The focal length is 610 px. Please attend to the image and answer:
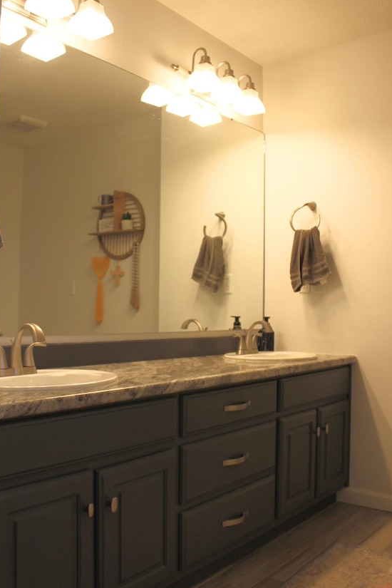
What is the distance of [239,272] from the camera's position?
3.18m

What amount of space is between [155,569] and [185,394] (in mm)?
518

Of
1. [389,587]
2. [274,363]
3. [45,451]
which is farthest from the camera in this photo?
[274,363]

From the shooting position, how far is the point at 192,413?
196cm

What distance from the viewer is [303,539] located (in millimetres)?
2533

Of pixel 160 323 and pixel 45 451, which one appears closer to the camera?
pixel 45 451

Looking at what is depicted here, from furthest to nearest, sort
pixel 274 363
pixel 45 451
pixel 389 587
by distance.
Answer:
pixel 274 363 → pixel 389 587 → pixel 45 451

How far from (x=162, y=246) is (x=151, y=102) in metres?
0.64

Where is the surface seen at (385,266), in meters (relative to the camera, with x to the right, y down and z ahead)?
(0.91, -0.13, 2.93)

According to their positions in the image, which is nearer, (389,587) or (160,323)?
(389,587)

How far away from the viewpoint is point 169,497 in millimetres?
1868

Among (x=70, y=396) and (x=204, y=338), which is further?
(x=204, y=338)

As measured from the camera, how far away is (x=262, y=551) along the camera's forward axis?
7.84 ft

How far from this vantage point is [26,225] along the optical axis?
2131mm

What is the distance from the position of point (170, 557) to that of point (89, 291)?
1.02 metres

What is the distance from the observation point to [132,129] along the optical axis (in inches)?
102

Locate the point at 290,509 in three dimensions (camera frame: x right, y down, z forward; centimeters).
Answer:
(39, 88, 251)

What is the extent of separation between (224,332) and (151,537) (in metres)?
1.43

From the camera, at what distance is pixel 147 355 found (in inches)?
103

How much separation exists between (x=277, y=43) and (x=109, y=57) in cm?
104

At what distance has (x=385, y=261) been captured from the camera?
2929 mm

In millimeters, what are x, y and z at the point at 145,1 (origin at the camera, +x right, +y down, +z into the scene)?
(-215, -1251, 2577)

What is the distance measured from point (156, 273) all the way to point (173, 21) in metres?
1.14
